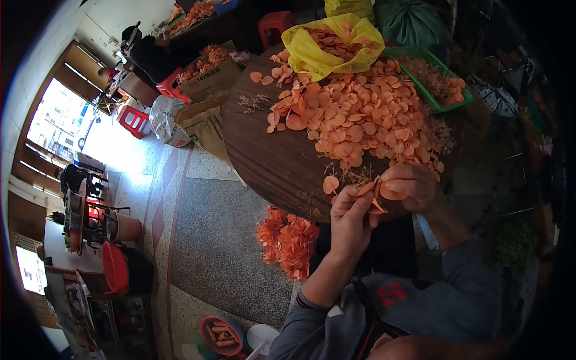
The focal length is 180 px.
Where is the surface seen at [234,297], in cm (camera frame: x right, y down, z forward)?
(-34.4, 82.3, 107.3)

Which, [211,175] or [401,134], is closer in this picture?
[401,134]

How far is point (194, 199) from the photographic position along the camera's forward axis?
54.81 inches

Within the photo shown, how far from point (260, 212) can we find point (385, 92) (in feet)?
3.35

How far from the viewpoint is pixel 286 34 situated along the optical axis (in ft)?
1.88

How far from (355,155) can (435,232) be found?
0.879 ft

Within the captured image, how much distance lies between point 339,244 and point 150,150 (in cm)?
234.8

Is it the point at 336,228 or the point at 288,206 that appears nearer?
the point at 336,228

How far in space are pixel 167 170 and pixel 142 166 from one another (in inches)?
24.73

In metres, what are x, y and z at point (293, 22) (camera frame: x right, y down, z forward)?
(0.094, -1.503, 1.258)

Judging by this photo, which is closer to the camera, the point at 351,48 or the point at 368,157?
the point at 368,157

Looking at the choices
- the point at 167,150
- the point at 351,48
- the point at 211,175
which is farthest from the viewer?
the point at 167,150

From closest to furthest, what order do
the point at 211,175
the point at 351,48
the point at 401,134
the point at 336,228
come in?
1. the point at 336,228
2. the point at 401,134
3. the point at 351,48
4. the point at 211,175

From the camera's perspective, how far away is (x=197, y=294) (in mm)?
1154

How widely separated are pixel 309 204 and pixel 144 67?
2.14m

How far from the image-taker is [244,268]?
111.9 cm

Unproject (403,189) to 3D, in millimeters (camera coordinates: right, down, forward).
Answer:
(153, 11, 199)

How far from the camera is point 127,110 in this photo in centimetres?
166.1

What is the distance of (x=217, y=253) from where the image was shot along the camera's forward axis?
3.980 feet

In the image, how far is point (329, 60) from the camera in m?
0.45

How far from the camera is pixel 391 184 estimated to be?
0.21 metres

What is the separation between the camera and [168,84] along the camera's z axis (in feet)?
4.58

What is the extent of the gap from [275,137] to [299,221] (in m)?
0.49
